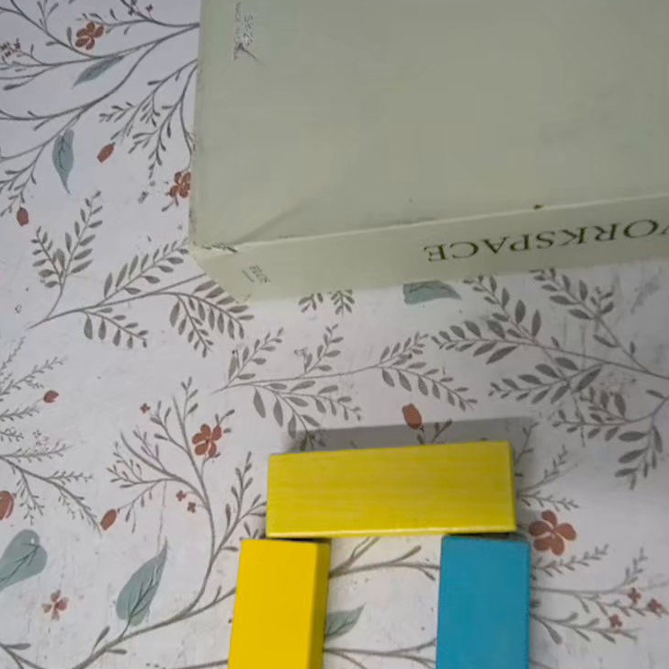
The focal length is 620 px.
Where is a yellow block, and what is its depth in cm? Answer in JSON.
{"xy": [433, 488], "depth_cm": 21.6}
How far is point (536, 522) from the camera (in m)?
0.220
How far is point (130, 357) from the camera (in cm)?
27.1
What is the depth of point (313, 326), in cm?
25.6
